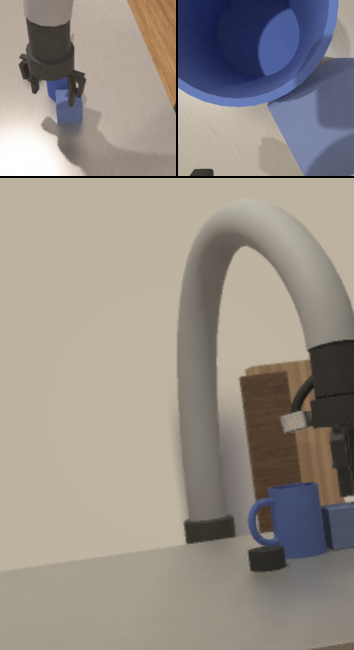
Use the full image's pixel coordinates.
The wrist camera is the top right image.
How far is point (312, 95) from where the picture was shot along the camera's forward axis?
10.5cm

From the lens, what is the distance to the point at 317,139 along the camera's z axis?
10.8 centimetres

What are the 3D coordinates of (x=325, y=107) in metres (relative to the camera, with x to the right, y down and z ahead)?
(0.030, 0.010, 0.106)

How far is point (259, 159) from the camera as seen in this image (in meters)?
0.169

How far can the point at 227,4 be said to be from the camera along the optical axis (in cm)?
14.7

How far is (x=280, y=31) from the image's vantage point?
151mm

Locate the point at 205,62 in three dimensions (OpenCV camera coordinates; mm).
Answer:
(-31, -13, 108)

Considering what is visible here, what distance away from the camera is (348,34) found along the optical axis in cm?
15.2

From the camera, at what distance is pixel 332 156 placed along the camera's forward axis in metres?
0.109

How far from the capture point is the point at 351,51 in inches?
6.05

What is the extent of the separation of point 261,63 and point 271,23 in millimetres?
29

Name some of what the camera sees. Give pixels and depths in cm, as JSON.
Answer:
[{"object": "block", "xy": [337, 120], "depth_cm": 10.6}]
